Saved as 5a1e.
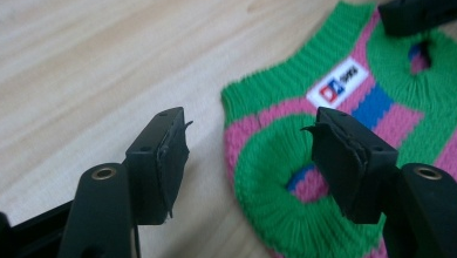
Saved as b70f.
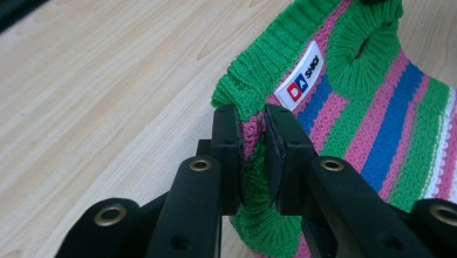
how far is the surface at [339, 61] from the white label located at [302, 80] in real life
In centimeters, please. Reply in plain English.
The 3D distance between the white label located at [302, 80] and the surface at [339, 61] comes to 4.5 centimetres.
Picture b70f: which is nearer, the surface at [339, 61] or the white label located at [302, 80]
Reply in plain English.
Of the surface at [339, 61] and the white label located at [302, 80], the shallower in depth is the white label located at [302, 80].
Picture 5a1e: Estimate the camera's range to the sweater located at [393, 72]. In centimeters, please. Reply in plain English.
The distance between the lens and the sweater located at [393, 72] is 13.7 centimetres.
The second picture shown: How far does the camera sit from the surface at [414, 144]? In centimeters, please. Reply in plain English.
The estimated depth of the surface at [414, 144] from the camera is 15.5 centimetres.
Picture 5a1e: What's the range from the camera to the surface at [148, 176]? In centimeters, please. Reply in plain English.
From where the picture was taken, the surface at [148, 176] is about 7.2 centimetres away.
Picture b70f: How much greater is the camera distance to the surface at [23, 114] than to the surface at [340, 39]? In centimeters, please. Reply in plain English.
The depth of the surface at [23, 114] exceeds that of the surface at [340, 39] by 5.5 centimetres.
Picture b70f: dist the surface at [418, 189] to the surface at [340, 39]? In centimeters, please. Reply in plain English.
The surface at [418, 189] and the surface at [340, 39] are 9.6 centimetres apart.
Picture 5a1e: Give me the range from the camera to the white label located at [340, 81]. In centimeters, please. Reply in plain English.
In camera coordinates, the white label located at [340, 81] has a depth of 13.0 centimetres.
